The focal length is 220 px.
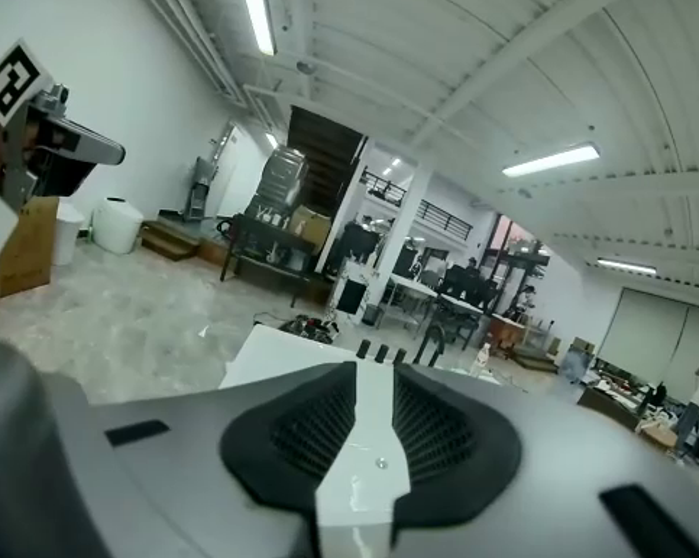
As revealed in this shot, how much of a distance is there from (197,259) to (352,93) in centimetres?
312.2

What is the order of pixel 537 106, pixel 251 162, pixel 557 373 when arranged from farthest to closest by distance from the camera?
pixel 251 162
pixel 557 373
pixel 537 106

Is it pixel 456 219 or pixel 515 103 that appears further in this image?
pixel 456 219

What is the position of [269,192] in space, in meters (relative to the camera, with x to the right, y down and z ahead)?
(-1.210, -1.260, 3.059)

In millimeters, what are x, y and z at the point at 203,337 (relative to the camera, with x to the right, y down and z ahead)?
(-1114, 455, 1521)

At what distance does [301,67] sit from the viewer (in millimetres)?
1635

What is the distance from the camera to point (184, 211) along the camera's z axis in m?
3.286

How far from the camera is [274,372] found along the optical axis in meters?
0.713

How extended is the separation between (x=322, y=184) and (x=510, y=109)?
361.6cm

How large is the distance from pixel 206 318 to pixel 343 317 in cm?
157.9

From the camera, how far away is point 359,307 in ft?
9.201

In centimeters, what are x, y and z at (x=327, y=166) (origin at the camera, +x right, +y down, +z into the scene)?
(-45.7, -215.5, 391.6)

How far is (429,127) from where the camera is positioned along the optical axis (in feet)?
7.093

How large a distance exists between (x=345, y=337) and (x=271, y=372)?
1830 millimetres

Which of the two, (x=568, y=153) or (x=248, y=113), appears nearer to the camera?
(x=568, y=153)

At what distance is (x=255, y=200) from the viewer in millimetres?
3061

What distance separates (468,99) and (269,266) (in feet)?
9.291

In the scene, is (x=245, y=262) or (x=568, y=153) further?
(x=245, y=262)

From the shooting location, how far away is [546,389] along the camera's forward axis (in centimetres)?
258.0

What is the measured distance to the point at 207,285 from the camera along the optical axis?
2317 mm

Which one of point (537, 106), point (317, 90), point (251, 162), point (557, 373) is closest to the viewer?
point (537, 106)

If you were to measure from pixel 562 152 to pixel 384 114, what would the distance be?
227.6 cm

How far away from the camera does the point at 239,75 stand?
2.475 m
